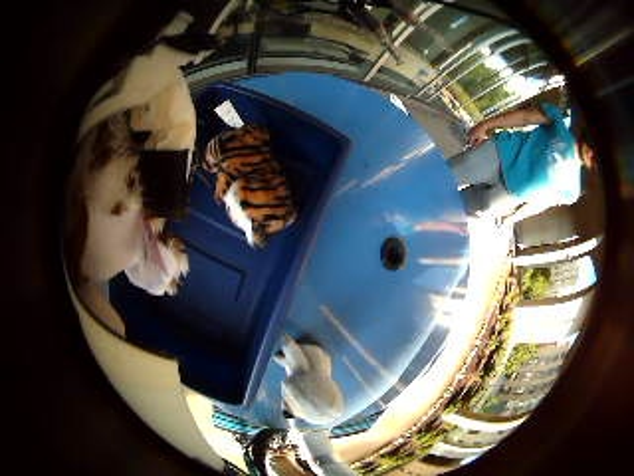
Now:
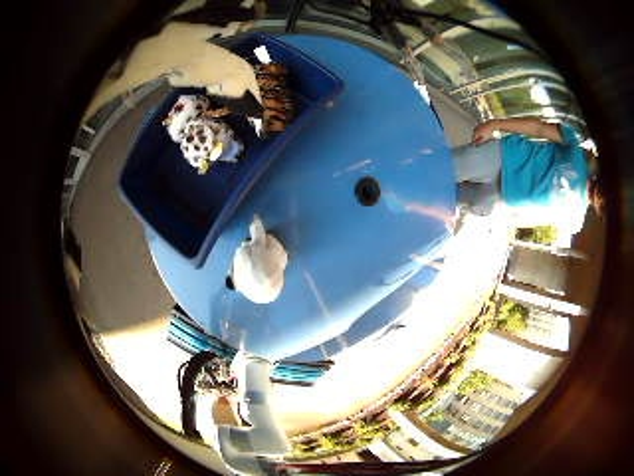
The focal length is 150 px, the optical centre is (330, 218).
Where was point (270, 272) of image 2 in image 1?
[331, 401]
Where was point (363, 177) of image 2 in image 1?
[386, 239]
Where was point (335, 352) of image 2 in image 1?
[393, 398]
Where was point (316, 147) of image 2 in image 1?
[327, 225]
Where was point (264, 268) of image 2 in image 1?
[325, 400]
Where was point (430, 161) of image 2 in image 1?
[437, 187]
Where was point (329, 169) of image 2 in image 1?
[349, 246]
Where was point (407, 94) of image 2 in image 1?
[396, 120]
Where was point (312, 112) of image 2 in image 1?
[325, 201]
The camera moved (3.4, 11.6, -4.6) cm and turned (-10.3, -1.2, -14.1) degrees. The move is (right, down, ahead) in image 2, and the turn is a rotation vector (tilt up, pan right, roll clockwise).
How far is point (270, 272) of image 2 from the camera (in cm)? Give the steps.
In image 1: (331, 401)
Lens distortion: too large to triangulate
Depth by eye ≈ 18.3 cm
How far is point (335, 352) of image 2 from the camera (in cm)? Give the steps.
In image 1: (393, 398)
Lens distortion: too large to triangulate
Depth by eye ≈ 37.9 cm
